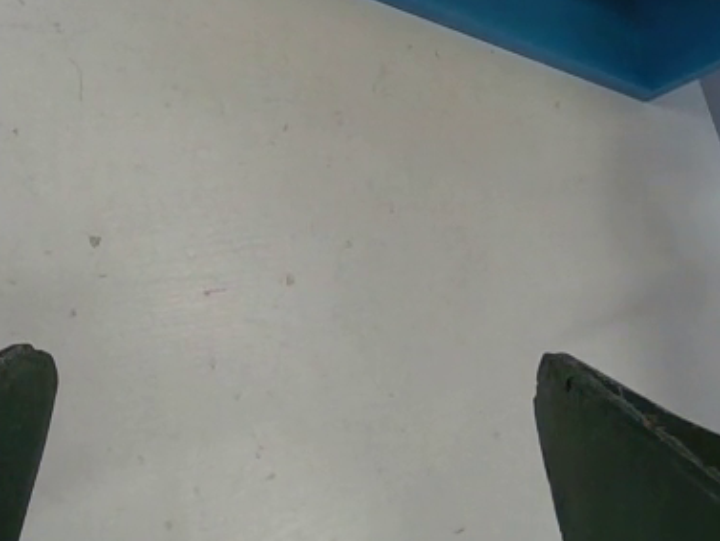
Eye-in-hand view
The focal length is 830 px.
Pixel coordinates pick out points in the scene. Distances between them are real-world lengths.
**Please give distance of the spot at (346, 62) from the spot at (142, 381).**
about 21.2 centimeters

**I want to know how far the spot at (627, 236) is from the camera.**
about 57.8 centimeters

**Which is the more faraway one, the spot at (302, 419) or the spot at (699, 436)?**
the spot at (302, 419)

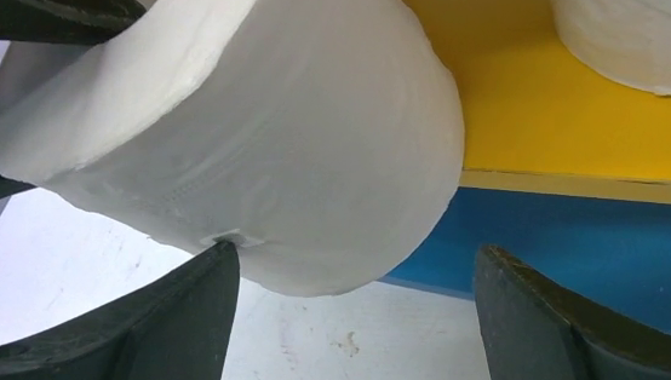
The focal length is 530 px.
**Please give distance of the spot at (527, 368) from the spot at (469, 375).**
about 19.6 centimeters

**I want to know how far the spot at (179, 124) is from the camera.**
about 10.8 centimeters

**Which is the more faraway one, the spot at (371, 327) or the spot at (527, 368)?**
the spot at (371, 327)

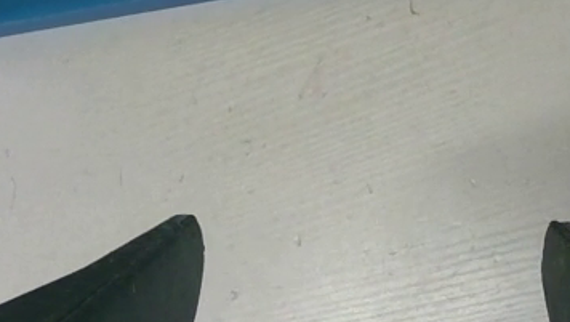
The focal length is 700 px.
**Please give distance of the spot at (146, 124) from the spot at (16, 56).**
about 10.7 centimeters

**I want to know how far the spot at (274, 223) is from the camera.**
about 31.7 centimeters

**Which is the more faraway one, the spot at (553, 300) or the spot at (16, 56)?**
the spot at (16, 56)

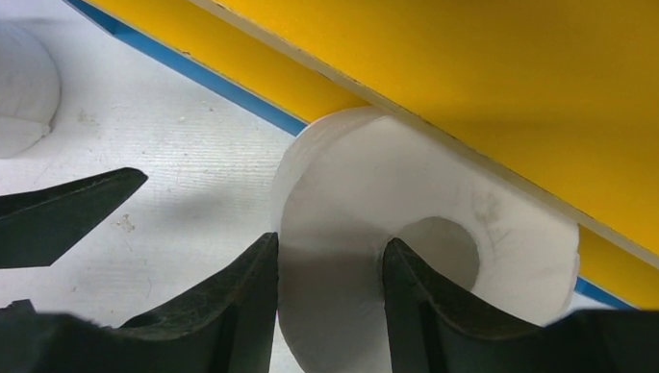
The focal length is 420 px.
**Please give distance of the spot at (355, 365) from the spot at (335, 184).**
about 6.4 centimeters

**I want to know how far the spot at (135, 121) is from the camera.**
about 37.4 centimeters

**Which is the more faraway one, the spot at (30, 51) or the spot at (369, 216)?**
the spot at (30, 51)

